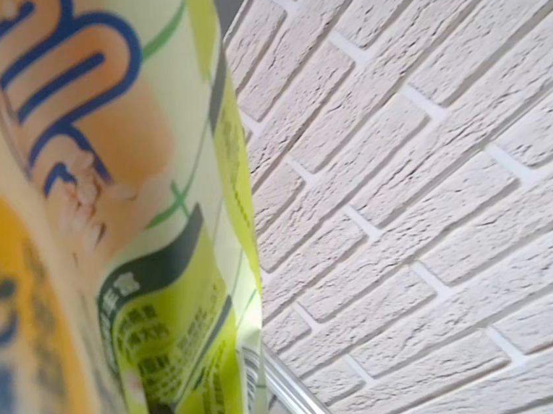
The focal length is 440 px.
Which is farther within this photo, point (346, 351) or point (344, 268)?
point (346, 351)

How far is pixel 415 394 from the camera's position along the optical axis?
27.15 inches

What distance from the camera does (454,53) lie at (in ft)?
1.676

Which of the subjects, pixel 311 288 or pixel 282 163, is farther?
pixel 311 288

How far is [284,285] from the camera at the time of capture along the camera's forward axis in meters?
0.697

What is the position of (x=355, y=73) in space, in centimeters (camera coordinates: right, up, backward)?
(8.0, 14.0, -54.6)

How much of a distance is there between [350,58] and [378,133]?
3.34 inches

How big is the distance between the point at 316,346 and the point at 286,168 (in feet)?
0.864

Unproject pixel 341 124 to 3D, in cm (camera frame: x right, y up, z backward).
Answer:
(6.8, 9.2, -57.5)

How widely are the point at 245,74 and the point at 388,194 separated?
0.215 meters

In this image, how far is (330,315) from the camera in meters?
0.690

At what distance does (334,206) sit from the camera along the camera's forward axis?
24.44 inches

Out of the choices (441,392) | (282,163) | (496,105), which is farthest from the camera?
(441,392)

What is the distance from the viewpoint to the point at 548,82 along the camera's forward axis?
0.502m

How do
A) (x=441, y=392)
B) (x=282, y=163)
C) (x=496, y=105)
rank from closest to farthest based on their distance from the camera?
(x=496, y=105), (x=282, y=163), (x=441, y=392)

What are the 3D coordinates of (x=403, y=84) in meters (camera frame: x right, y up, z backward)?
(0.123, 0.123, -0.537)

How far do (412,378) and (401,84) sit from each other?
360mm

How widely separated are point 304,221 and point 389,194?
0.355 ft

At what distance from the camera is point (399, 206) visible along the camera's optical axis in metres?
0.594

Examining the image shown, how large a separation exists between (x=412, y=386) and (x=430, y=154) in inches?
11.81

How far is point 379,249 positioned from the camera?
2.049ft

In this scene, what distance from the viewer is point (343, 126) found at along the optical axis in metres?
0.575
